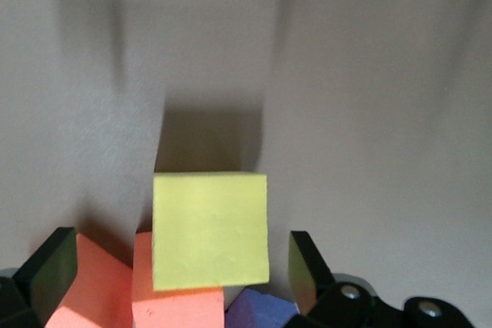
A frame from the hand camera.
the yellow block located at (210,215) L-R distance from jaws: right: 12 mm
EE vertical move in image to aim at the pink block located at (189,309): down
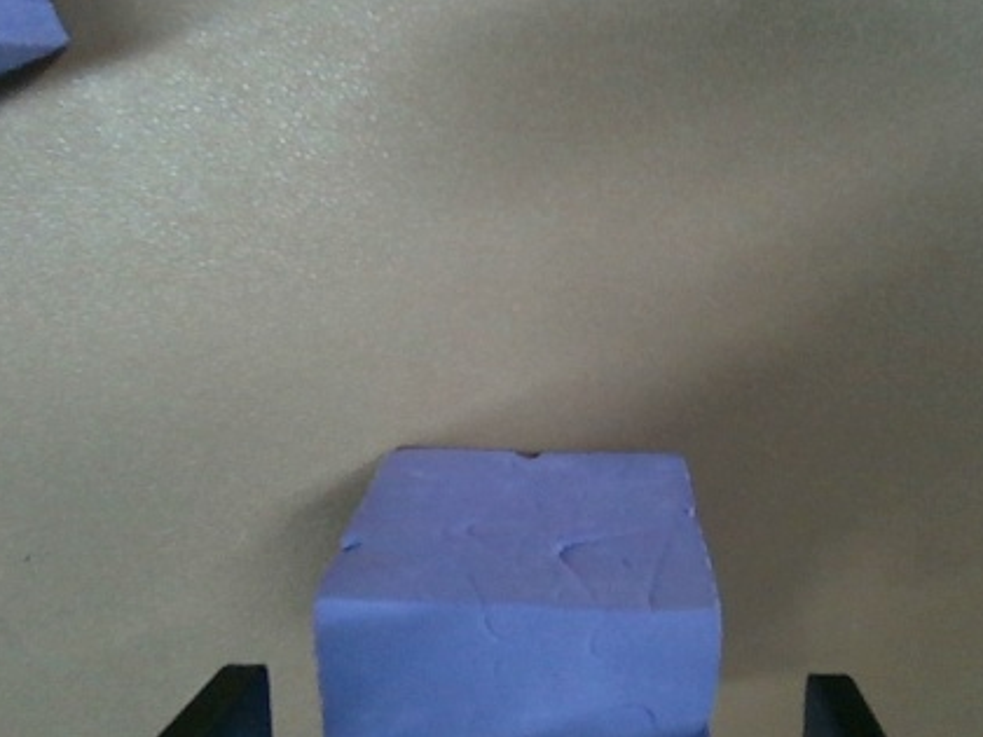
EE vertical move in image to aim at the purple block located at (523,625): up
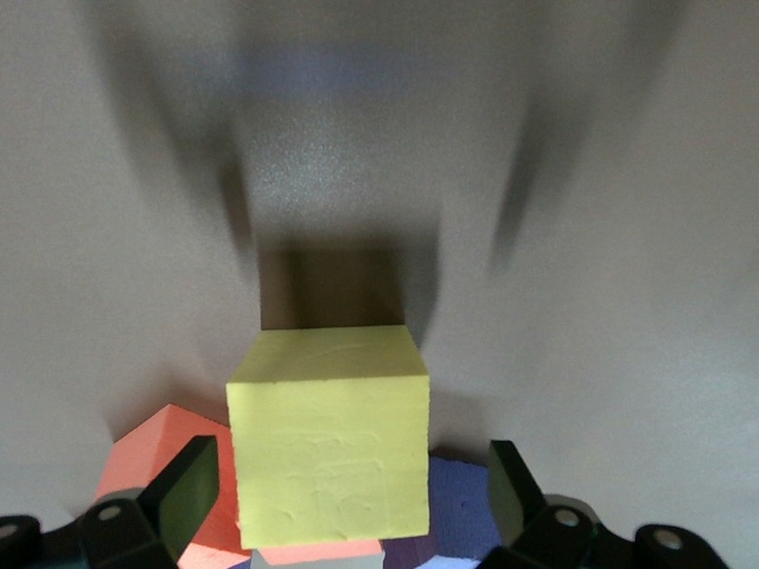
EE vertical move in image to aim at the yellow block located at (330,402): up
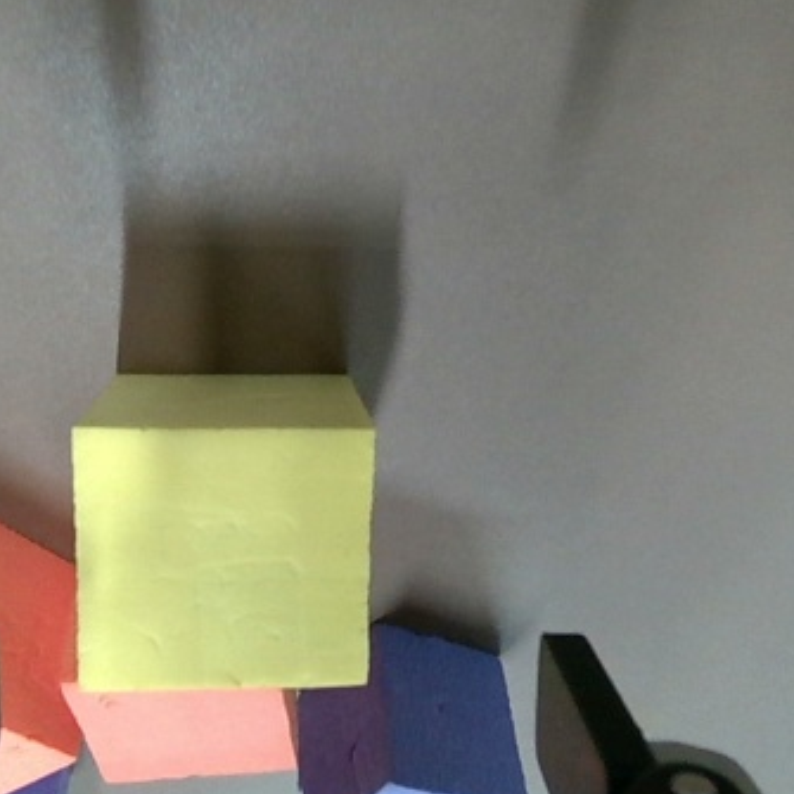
EE vertical move in image to aim at the yellow block located at (221,489): up
